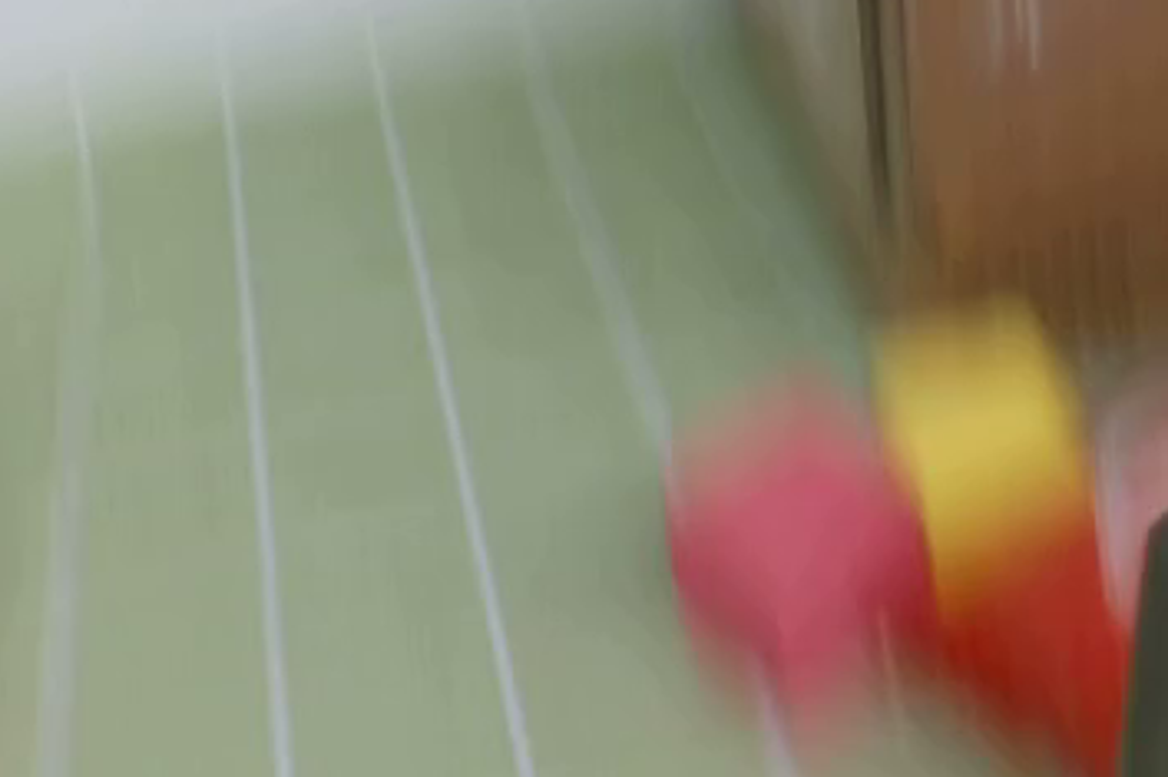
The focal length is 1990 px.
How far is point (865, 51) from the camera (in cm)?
43.2
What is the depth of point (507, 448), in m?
0.498
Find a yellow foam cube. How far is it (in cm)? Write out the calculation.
Pixel: (971, 388)
Endpoints: (905, 474), (1080, 413)
Apparent size = √((1080 − 905)² + (474 − 413)²) = 185 px
Actual size ≈ 3.9 cm
Distance from the camera = focal length × actual size / apparent size = 1990 × 3.9 / 185 = 42.0 cm
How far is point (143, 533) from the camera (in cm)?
49.3
